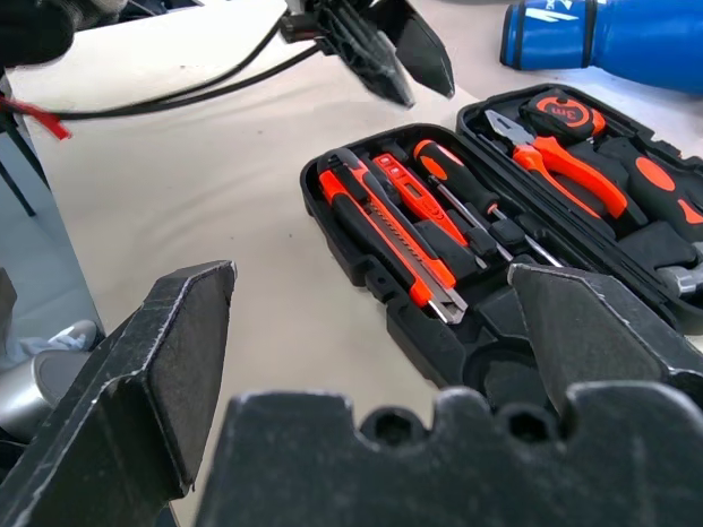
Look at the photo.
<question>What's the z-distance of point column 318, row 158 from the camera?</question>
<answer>Point column 318, row 158 sits about 33.3 cm away.</answer>
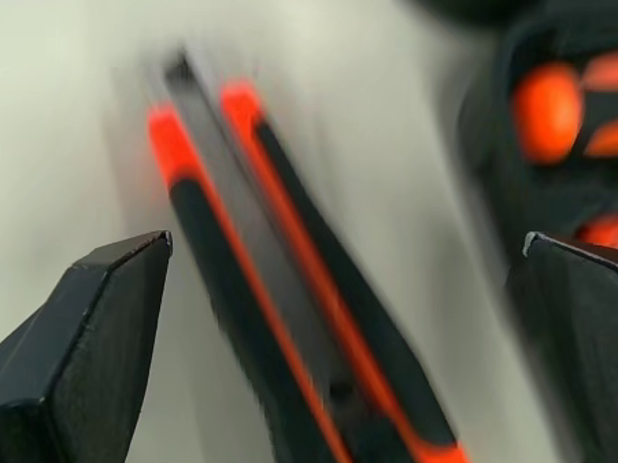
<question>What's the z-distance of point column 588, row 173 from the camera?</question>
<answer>Point column 588, row 173 sits about 13.4 cm away.</answer>
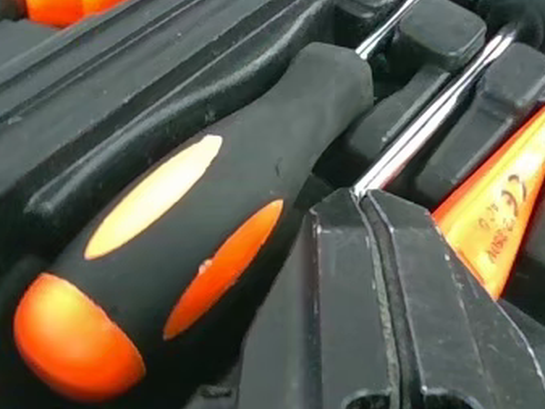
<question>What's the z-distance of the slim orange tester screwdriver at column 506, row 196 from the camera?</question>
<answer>The slim orange tester screwdriver at column 506, row 196 sits about 11.5 cm away.</answer>
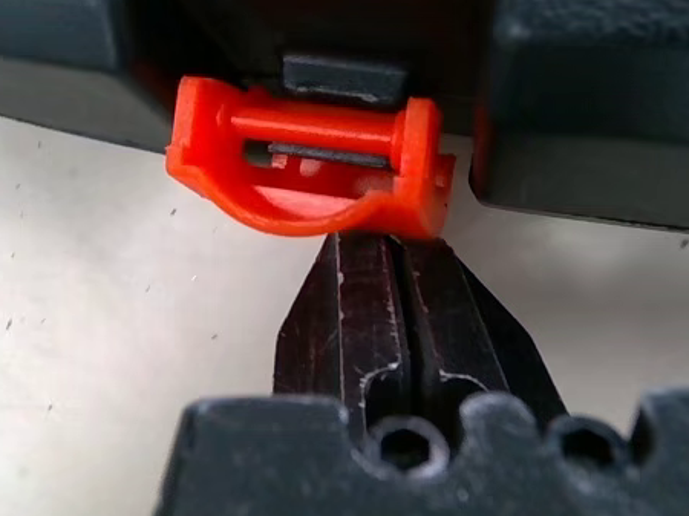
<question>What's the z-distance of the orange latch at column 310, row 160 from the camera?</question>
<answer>The orange latch at column 310, row 160 sits about 7.5 cm away.</answer>
